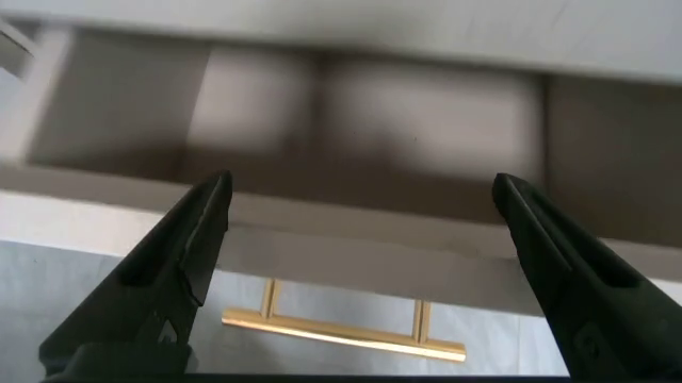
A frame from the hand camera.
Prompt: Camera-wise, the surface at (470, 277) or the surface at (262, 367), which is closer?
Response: The surface at (470, 277).

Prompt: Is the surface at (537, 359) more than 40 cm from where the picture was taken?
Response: Yes.

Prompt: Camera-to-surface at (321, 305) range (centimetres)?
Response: 62.3 cm.

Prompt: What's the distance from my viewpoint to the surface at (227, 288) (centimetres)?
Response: 66.2 cm.

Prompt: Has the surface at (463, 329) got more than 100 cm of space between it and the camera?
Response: No.

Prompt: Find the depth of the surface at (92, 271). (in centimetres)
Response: 66.9 cm.

